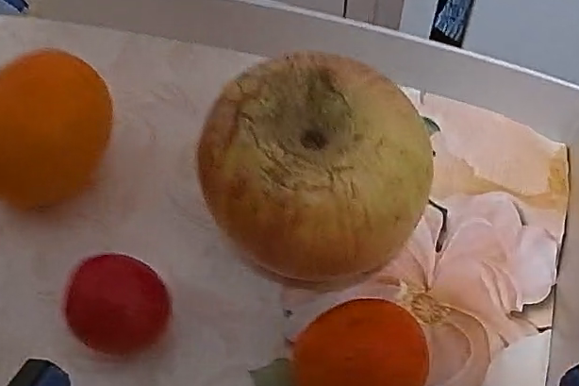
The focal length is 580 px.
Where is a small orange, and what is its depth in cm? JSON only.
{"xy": [360, 359], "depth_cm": 14.9}
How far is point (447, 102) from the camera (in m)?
0.236
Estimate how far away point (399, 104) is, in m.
0.167
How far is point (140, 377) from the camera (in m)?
0.170
